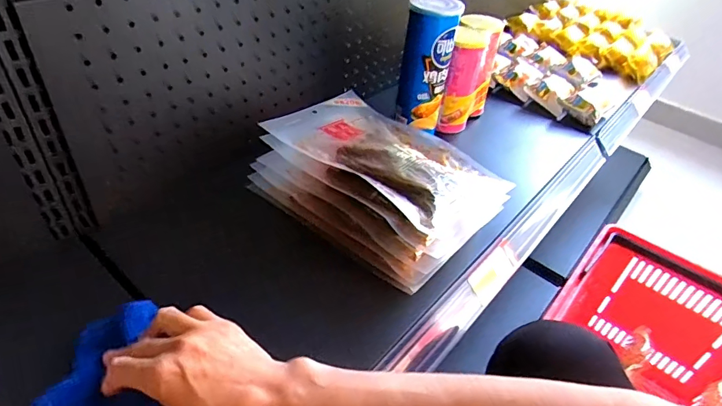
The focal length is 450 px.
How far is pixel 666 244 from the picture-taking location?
1.234 metres

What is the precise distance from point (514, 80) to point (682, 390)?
2.144 ft

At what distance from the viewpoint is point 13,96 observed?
39.4 centimetres

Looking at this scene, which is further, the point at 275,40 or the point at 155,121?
the point at 275,40

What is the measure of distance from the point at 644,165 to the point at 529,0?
0.508 meters

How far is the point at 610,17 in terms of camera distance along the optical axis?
102.3cm

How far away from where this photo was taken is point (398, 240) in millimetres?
480

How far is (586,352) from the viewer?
40.9 centimetres

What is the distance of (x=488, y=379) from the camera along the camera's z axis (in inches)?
12.80

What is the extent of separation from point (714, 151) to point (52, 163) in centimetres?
146.3

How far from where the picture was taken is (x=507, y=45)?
89.2 cm

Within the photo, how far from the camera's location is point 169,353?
33.0 centimetres

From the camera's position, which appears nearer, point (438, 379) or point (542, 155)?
point (438, 379)

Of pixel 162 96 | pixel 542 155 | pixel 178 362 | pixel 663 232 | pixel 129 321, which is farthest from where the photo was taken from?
pixel 663 232

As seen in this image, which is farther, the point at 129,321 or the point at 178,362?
the point at 129,321

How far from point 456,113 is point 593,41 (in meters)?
0.438

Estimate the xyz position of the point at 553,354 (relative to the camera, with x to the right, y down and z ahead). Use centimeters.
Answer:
(17.9, 14.1, 41.9)

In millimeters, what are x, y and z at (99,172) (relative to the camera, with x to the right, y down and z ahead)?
(-277, -32, 479)

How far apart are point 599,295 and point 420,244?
1.944 feet

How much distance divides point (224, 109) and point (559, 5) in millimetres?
858

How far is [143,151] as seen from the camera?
50.6 centimetres

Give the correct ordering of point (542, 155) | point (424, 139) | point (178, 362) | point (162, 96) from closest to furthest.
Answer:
point (178, 362), point (162, 96), point (424, 139), point (542, 155)

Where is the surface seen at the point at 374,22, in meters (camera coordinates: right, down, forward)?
(0.020, -0.277, 0.697)
